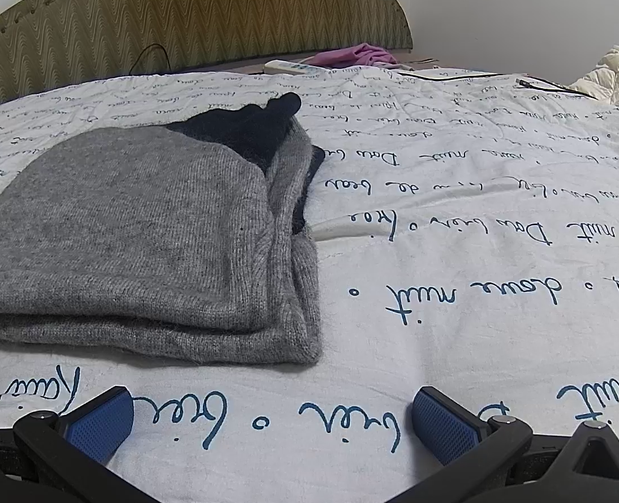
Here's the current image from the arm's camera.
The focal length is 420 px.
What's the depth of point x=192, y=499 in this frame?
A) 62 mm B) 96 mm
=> B)
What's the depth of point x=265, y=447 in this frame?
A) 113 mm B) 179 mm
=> A)
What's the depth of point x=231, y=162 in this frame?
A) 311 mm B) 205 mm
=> B)
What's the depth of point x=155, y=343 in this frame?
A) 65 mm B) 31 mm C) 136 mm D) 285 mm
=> C)
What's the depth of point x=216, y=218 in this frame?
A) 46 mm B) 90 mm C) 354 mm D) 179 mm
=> D)
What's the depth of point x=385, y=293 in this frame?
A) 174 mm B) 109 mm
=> A)
